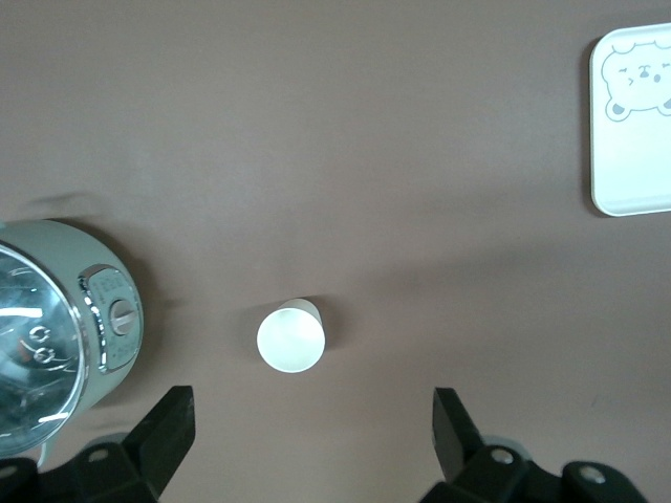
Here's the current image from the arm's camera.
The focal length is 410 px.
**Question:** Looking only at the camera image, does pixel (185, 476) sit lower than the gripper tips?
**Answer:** Yes.

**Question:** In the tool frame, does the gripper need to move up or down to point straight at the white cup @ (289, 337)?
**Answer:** It's down.

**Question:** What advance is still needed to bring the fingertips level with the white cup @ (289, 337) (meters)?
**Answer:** About 0.303 m.

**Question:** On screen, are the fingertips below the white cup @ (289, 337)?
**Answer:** Yes.

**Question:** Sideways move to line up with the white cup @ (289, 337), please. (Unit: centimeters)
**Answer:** Close to 4.7 cm to the left.

